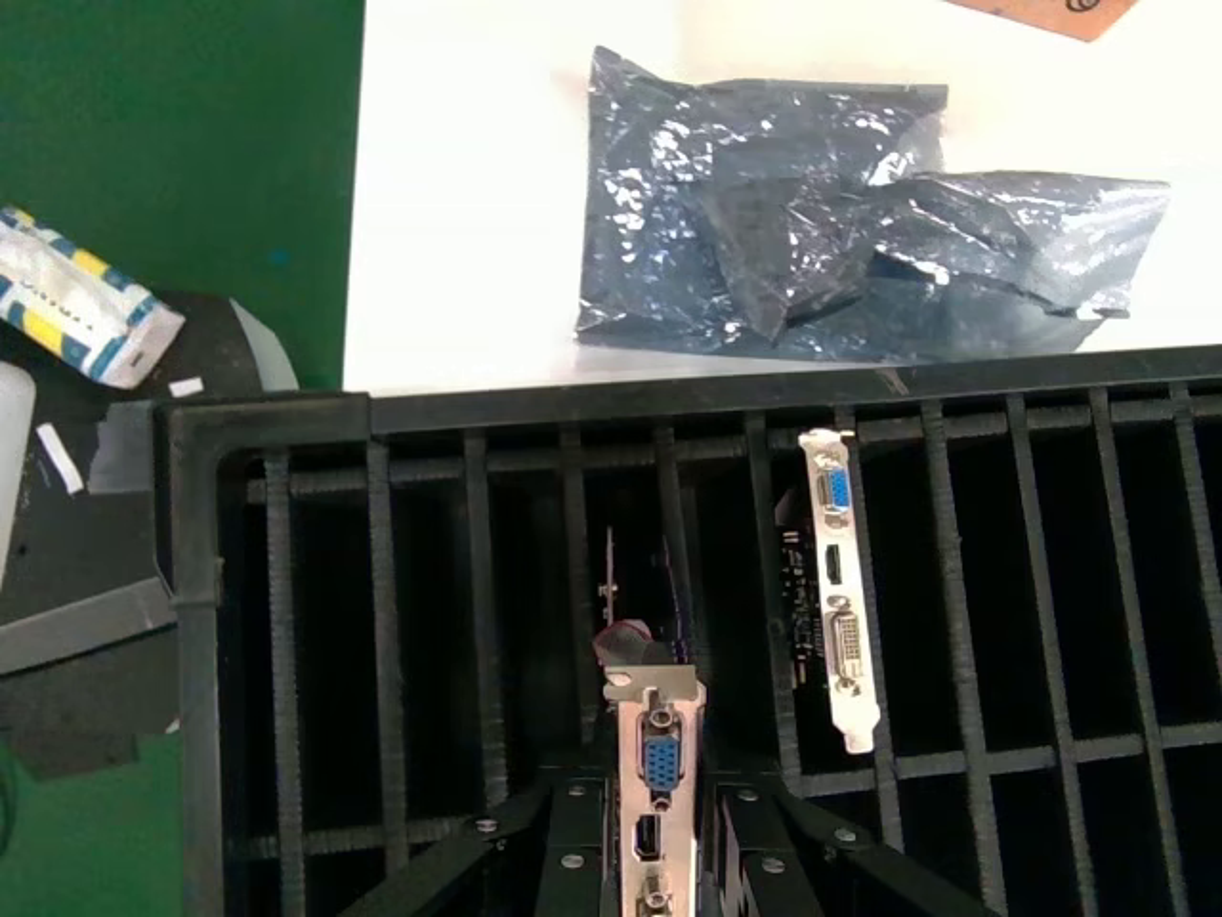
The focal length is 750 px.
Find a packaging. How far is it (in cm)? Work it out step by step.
Location: (65, 297)
Edges: (40, 345), (98, 258)
Size in the image = sqrt((98 - 40)^2 + (345 - 258)^2) = 105 px
Real size: about 11.2 cm
Depth = focal length * real size / size in the image = 750 * 11.2 / 105 = 80.0 cm
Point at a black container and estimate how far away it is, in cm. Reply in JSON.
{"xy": [384, 564], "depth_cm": 28.7}
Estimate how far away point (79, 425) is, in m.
0.84
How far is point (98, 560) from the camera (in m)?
0.83
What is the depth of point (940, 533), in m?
0.31
